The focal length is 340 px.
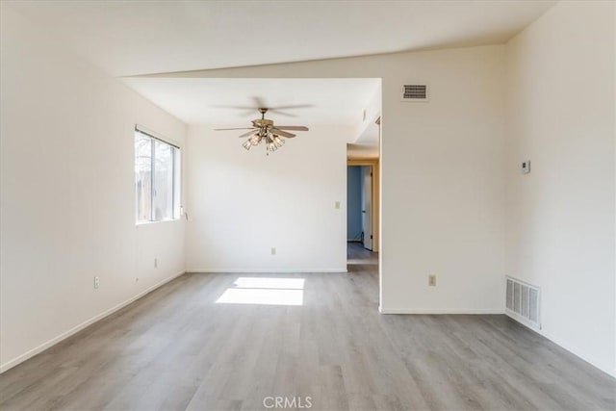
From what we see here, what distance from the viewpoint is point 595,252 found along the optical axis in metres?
2.43

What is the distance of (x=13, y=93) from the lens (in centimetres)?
240

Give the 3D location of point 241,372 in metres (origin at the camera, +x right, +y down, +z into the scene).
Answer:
(-0.44, 1.11, 2.28)

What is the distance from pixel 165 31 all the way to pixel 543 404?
3593 mm

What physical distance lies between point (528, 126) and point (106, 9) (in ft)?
11.7

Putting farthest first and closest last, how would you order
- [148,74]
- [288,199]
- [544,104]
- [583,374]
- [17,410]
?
[288,199] > [148,74] > [544,104] > [583,374] > [17,410]

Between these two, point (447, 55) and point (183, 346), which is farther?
point (447, 55)

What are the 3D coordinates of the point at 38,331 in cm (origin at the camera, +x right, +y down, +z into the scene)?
(-204, 96, 260)

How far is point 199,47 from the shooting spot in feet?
9.93

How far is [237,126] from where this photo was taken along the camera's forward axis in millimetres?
5727

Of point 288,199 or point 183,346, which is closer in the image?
point 183,346

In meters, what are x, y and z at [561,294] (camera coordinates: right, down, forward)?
(2.03, 0.71, 2.75)

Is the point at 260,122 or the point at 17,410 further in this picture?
the point at 260,122

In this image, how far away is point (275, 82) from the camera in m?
3.65

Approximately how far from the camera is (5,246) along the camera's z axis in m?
2.32

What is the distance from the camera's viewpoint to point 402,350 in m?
2.65

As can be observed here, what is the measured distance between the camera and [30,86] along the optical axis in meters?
2.54

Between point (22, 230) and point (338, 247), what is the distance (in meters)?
4.24

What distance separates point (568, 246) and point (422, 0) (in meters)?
2.19

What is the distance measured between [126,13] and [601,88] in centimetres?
338

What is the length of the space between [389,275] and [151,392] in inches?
93.4

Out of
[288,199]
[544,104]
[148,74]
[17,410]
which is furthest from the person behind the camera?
[288,199]

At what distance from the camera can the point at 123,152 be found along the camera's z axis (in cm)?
386
